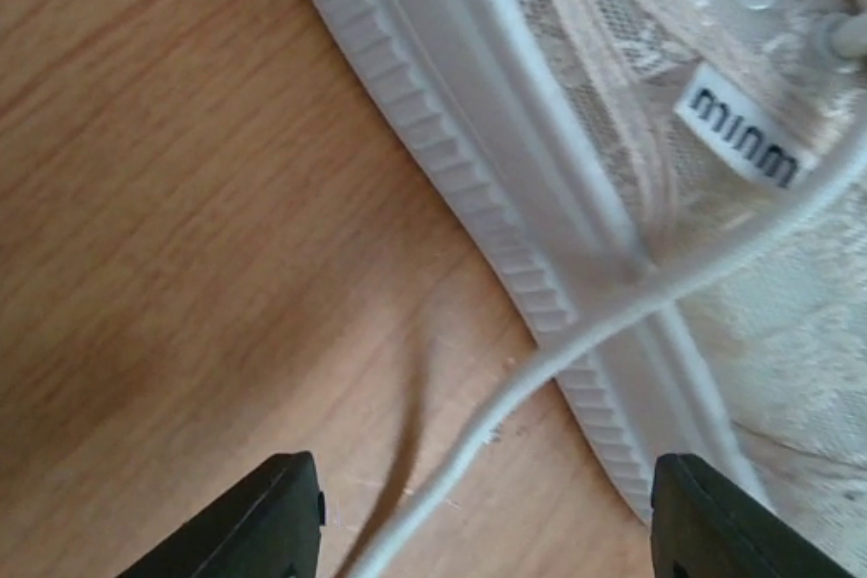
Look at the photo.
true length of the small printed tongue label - 0.022 metres
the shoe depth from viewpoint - 0.097 metres
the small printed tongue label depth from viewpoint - 0.097 metres
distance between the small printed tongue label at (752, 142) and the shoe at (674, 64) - 0.016 metres
